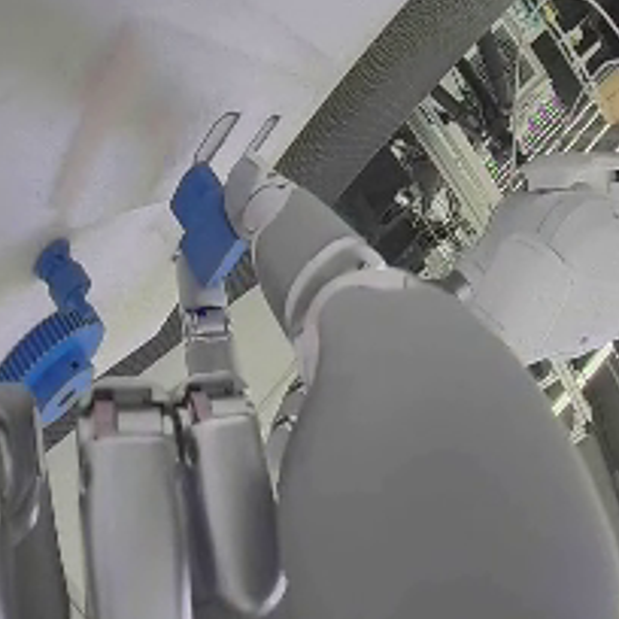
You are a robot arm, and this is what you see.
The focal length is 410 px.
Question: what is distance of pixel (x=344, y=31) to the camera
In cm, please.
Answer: Roughly 17.4 centimeters.

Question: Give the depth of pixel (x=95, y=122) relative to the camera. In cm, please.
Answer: About 9.7 centimeters from the camera.

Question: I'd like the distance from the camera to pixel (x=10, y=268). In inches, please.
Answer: Roughly 4.2 inches.

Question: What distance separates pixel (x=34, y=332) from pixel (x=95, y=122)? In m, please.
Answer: Roughly 0.087 meters in a straight line.

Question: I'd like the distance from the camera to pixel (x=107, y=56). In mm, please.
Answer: It's about 83 millimeters away.

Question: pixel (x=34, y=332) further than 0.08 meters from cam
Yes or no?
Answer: yes

